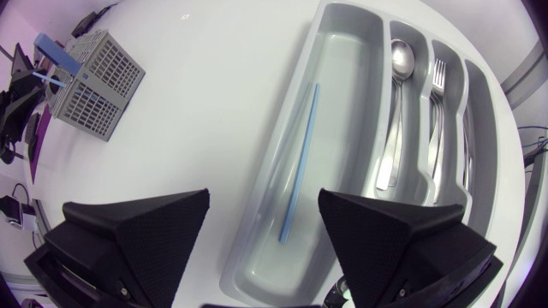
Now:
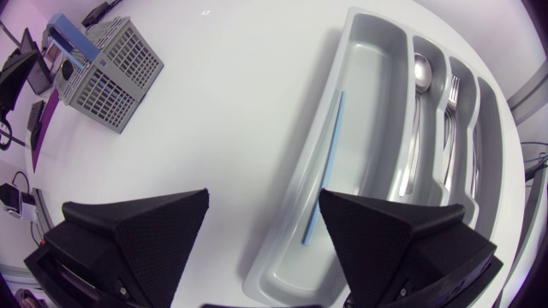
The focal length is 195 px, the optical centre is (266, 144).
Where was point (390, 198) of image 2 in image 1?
[367, 190]
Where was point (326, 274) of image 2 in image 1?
[306, 272]
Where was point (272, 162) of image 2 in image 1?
[246, 160]
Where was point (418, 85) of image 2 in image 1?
[399, 72]
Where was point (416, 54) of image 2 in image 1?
[396, 40]
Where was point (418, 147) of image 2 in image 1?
[401, 137]
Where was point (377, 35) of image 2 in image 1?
[352, 24]
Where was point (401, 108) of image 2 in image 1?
[376, 96]
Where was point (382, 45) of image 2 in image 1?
[359, 34]
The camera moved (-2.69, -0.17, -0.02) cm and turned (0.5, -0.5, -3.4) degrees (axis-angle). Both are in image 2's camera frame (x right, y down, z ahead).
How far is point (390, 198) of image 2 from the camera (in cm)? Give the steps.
In image 1: (367, 190)
Lens distortion: too large to triangulate
Estimated depth: about 13.3 cm
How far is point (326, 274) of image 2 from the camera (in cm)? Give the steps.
In image 1: (306, 272)
Lens distortion: too large to triangulate
Estimated depth: about 15.8 cm
